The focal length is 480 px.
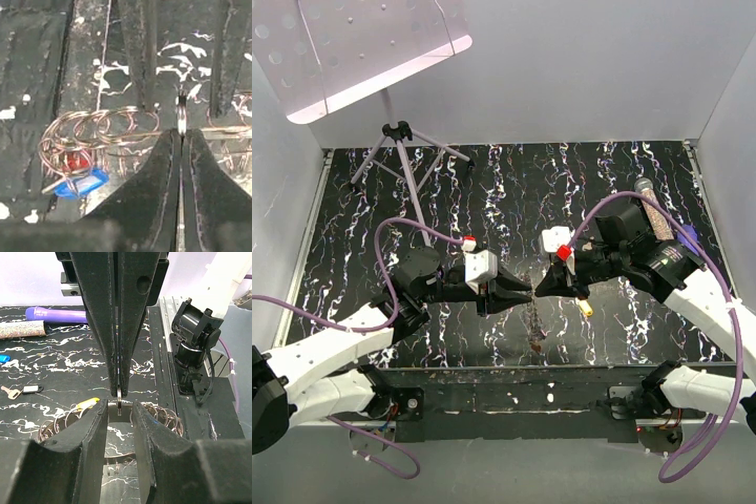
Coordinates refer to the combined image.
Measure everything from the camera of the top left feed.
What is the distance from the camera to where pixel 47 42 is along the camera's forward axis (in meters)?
0.414

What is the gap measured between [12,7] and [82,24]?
0.200ft

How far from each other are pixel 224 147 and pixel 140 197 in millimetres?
299

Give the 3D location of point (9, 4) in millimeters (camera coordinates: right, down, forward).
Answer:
(-100, -105, 419)

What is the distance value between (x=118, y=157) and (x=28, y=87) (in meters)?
0.096

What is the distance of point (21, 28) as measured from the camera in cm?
41.6

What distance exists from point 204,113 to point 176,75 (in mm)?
39

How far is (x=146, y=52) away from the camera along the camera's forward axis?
0.448 ft

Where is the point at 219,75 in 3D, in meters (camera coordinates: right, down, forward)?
(0.027, -0.015, 0.138)

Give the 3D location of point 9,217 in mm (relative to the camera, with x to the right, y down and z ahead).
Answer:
(-89, 70, 395)

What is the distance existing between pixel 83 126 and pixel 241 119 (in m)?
0.127

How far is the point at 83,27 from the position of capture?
1.363 ft

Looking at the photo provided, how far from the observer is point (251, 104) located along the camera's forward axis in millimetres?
382

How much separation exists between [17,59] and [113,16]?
3.44 inches

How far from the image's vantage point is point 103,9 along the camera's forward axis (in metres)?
0.417

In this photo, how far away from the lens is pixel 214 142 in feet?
1.261

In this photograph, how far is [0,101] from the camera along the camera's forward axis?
408 millimetres

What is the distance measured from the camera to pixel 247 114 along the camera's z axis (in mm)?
381
